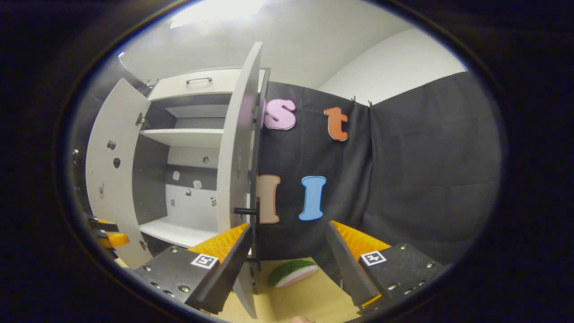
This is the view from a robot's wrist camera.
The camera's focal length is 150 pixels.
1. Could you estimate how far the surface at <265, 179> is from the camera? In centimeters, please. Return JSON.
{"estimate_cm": 65.1}
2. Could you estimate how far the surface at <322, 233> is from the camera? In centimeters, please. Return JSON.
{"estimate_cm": 69.1}
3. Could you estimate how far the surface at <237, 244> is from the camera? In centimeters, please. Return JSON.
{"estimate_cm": 9.8}
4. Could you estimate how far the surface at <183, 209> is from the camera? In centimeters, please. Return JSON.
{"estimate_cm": 49.8}
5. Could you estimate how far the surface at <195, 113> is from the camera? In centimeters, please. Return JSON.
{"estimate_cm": 48.0}
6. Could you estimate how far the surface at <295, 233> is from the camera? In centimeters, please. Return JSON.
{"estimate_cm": 66.5}
